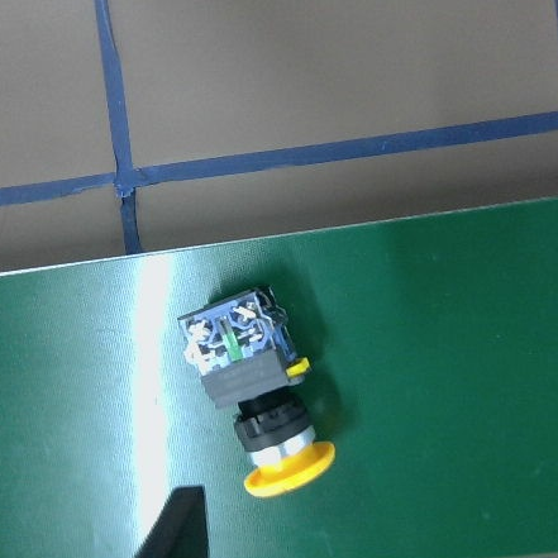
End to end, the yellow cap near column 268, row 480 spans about 3.8 centimeters.
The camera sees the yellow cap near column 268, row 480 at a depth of 23.5 centimeters.
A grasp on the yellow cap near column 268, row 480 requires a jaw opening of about 1.3 centimeters.
